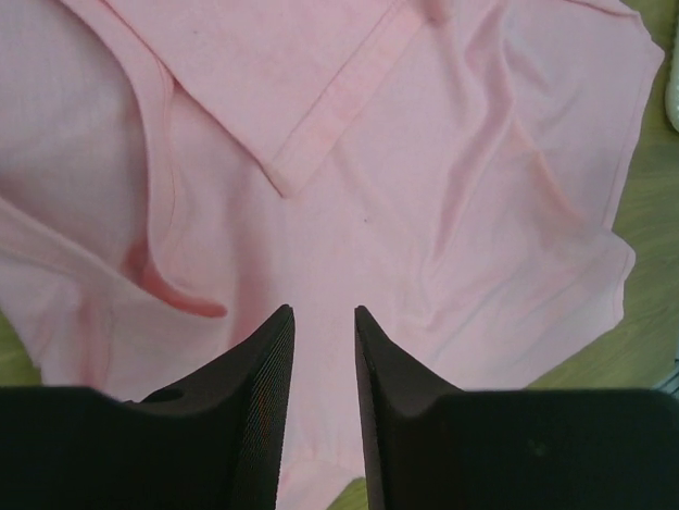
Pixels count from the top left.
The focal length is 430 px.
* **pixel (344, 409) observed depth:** 276 mm
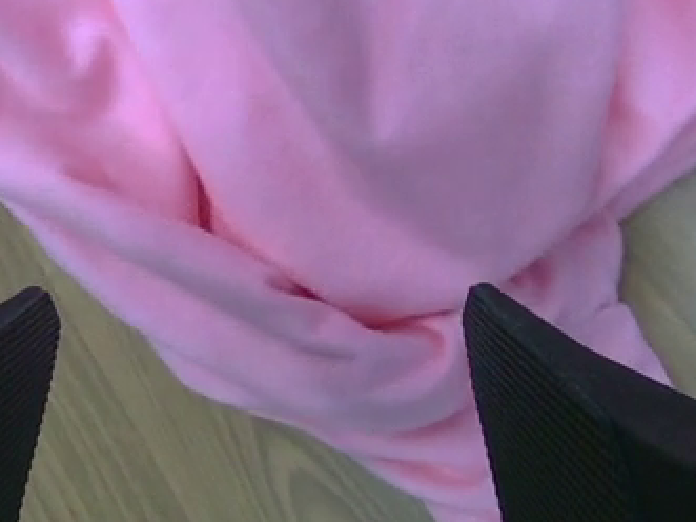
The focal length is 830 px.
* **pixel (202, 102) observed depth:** 176 mm
